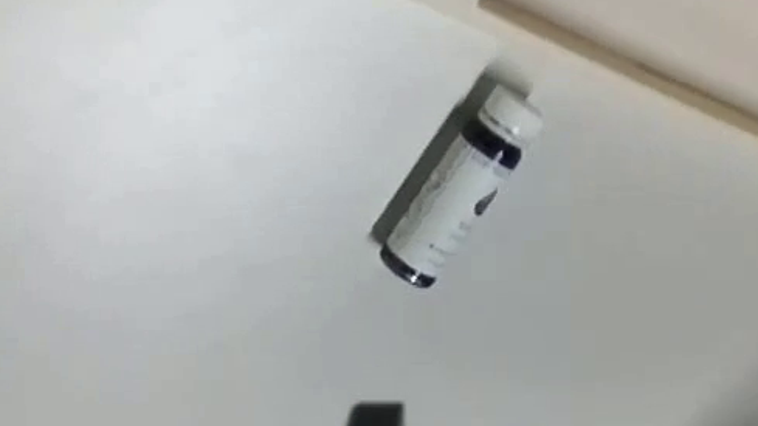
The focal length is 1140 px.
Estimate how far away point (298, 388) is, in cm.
45.4
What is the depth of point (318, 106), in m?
0.39
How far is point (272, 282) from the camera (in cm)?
42.3
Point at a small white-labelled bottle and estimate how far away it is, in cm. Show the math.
Pixel: (485, 152)
Edge pixels: (401, 278), (522, 96)
Size in the image = sqrt((522 - 401)^2 + (278 - 96)^2) = 219 px
Real size: about 8.0 cm
Distance from the camera = focal length * real size / size in the image = 1140 * 8.0 / 219 = 41.6 cm
